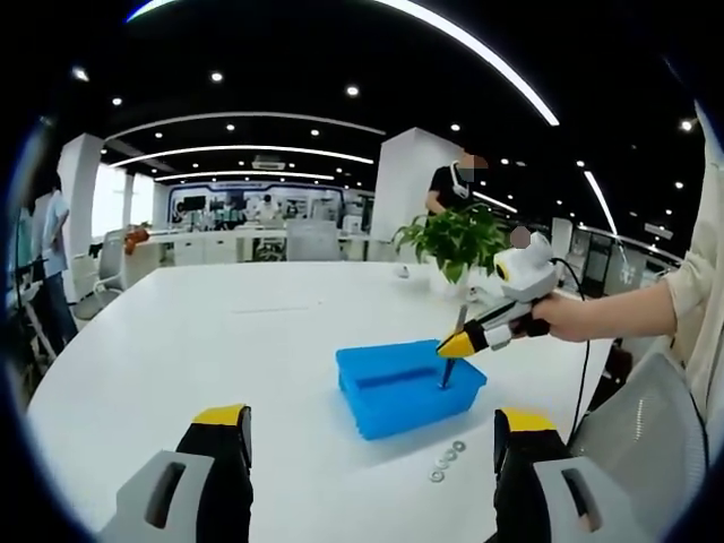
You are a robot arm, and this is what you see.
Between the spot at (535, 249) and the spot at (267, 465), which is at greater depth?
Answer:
Looks like the spot at (535, 249).
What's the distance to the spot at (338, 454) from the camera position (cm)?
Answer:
The depth is 20.0 cm.
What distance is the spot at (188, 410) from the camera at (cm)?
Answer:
Roughly 19.7 cm.
